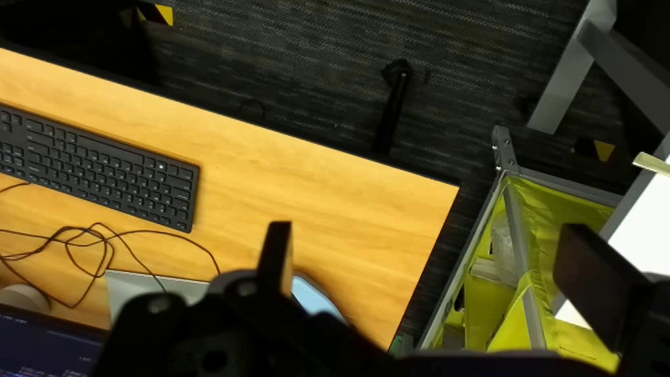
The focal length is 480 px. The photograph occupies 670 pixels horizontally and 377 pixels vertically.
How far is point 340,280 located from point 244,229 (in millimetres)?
179

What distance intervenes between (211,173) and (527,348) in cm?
61.3

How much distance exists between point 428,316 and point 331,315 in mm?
1717

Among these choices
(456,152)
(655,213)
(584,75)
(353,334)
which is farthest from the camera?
(456,152)

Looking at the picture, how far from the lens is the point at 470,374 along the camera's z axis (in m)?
0.090

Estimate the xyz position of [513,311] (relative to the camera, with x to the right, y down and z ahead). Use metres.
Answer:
(0.317, 0.219, 0.856)

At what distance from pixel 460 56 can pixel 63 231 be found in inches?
40.02

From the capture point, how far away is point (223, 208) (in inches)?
30.27

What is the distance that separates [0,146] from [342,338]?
2.890ft

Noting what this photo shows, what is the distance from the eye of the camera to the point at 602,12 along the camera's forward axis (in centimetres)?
112.9

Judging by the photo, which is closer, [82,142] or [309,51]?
[82,142]

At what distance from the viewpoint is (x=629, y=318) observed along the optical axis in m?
0.123

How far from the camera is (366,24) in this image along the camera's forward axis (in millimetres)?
1286

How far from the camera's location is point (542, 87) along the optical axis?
1.282 metres

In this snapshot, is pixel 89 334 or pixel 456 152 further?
pixel 456 152

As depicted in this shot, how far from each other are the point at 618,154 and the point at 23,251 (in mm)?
1443

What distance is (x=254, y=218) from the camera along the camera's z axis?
766mm

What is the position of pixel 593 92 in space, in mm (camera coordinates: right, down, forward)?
(680, -252, 1264)

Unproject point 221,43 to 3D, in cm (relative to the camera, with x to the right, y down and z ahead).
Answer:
(-32.6, -41.9, 138.8)

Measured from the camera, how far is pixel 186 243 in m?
0.822

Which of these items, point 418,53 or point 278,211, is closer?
point 278,211

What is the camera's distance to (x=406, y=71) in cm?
130.4

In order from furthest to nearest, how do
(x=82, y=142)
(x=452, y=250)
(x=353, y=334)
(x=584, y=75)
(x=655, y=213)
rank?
(x=452, y=250), (x=584, y=75), (x=82, y=142), (x=655, y=213), (x=353, y=334)
